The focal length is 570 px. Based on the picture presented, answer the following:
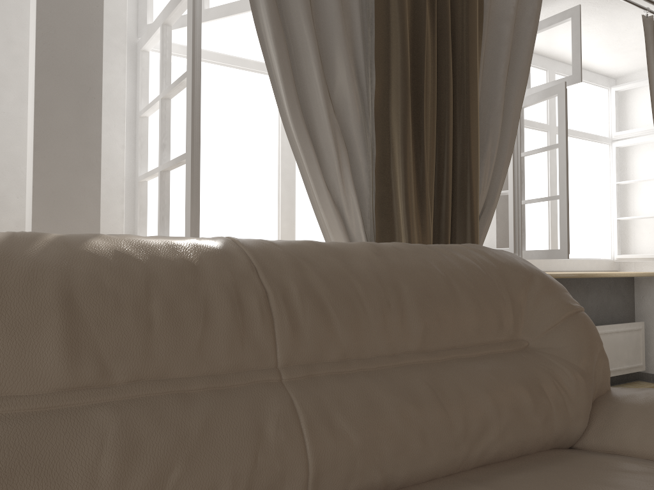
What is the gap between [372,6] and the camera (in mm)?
2066

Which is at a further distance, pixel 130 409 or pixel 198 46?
pixel 198 46

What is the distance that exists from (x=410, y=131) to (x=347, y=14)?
473mm

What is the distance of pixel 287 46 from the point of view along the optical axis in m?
1.91

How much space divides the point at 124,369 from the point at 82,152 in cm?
125

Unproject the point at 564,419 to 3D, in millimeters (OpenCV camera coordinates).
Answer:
(492, 362, 1175)

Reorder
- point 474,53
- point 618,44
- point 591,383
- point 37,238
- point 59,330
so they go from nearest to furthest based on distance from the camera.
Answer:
point 59,330, point 37,238, point 591,383, point 474,53, point 618,44

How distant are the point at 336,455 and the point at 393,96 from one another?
1.40 m

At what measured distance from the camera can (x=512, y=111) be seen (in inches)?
96.1

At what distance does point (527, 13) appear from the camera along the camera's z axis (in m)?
2.53

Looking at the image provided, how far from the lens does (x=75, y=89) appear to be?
183 cm

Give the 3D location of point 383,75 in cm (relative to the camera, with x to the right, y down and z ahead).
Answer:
(20, -59, 198)

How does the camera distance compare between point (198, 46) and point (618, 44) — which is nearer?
point (198, 46)

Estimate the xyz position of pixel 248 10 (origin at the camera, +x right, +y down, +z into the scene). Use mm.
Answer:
(-297, -891, 2150)

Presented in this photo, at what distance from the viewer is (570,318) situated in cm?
132

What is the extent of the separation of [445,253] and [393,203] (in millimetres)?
665

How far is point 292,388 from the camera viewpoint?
91 centimetres

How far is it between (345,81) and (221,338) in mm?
1310

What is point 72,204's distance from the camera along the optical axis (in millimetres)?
1815

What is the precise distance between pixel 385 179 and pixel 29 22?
1437 mm

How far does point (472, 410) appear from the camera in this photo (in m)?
1.04

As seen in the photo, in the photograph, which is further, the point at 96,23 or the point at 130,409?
the point at 96,23

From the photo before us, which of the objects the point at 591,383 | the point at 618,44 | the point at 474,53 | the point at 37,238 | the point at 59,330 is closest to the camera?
the point at 59,330
